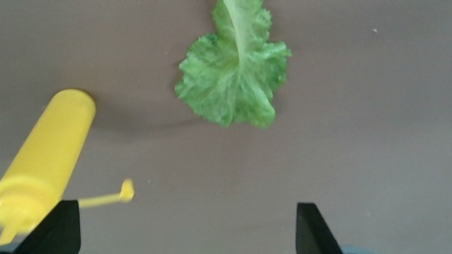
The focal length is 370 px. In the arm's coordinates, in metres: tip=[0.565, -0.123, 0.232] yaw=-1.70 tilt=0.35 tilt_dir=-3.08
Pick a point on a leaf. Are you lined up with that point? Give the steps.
Leaf: pixel (234, 70)
Spot straight below the gripper: (185, 34)
Offset right in the picture: about 0.047 m
Offset up in the picture: about -0.034 m
Picture right, in the arm's axes = (cos(yaw), sin(yaw)) = (cos(-1.70), sin(-1.70)) = (-0.129, -0.992)
Picture up, in the arm's axes = (-sin(yaw), cos(yaw)) = (0.992, -0.129)
Move = offset right * picture right + offset up * picture up = 0.047 * (-0.129, -0.992) + (-0.034) * (0.992, -0.129) = (-0.040, -0.042) m
Goal = tip + move = (0.565, -0.123) + (-0.040, -0.042) = (0.525, -0.165) m
Length of the move = sqrt((-0.040)^2 + (-0.042)^2) = 0.058 m
Lined up (within 0.02 m)? 0.058 >= 0.02, so no
